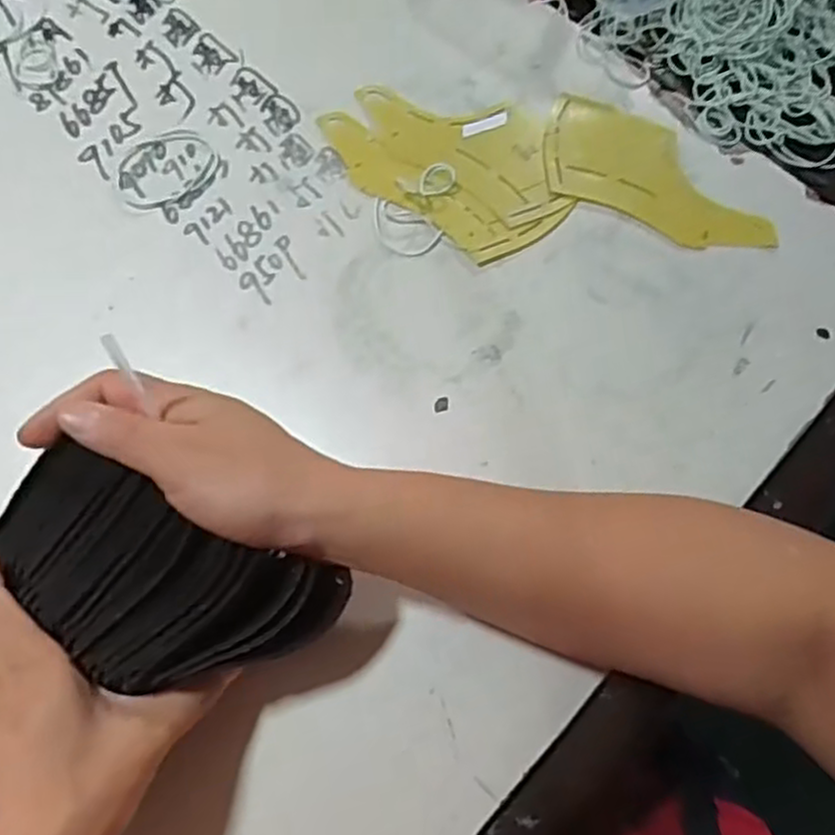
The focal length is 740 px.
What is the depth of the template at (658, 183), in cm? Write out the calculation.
Edge pixels: (545, 132), (776, 230)
True size ≈ 14.7 cm
Size in pixels = √((776 − 545)² + (230 − 132)²) = 251 px
Depth = focal length × true size / size in pixels = 740 × 14.7 / 251 = 43.3 cm
